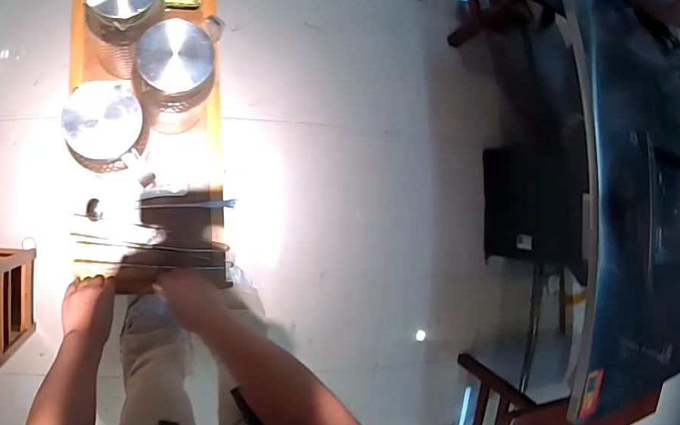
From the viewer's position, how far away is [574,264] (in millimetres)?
1945

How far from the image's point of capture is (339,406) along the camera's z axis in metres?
0.387

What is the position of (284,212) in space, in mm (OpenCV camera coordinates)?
(-173, -1, 1423)

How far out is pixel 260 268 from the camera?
1.373 meters

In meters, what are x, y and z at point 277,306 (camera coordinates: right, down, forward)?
(-0.196, 0.296, 1.424)

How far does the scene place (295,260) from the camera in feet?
4.704

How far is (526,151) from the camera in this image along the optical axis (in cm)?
176.1

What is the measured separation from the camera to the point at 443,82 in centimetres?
167.0

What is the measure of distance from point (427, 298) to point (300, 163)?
663 millimetres

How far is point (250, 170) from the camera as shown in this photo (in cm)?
136.0

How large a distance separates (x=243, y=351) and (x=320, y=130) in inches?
42.37

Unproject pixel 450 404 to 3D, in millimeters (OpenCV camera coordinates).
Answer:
(500, 756, 1749)

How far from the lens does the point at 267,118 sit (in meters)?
1.391

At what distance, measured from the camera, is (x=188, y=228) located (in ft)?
2.284
